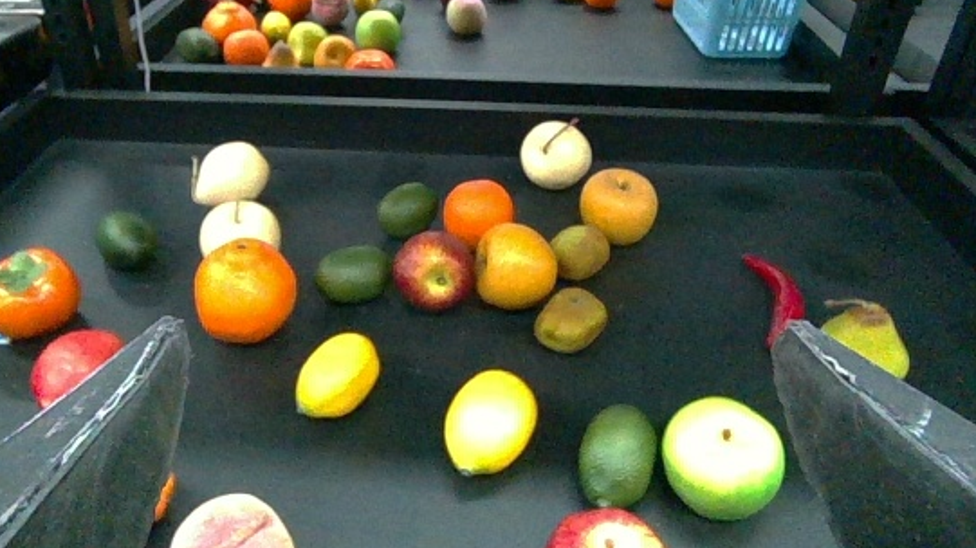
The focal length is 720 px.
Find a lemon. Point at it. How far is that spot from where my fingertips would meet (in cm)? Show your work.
Where the fingertips would meet: at (473, 346), depth ~ 10.0 cm
Lemon: at (491, 420), depth ~ 53.9 cm
Forward = object depth - fingertip depth = 53.9 - 10.0 = 43.9 cm
Right of the fingertips ~ 4.8 cm
Down from the fingertips ~ 15.5 cm
Total distance = sqrt(forward**2 + right**2 + down**2) = sqrt(43.9**2 + 4.8**2 + 15.5**2) = 46.8 cm
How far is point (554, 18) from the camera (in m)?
1.54
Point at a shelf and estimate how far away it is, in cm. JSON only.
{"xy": [471, 114], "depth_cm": 97.5}
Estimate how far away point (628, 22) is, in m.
1.51
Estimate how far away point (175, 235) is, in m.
0.83
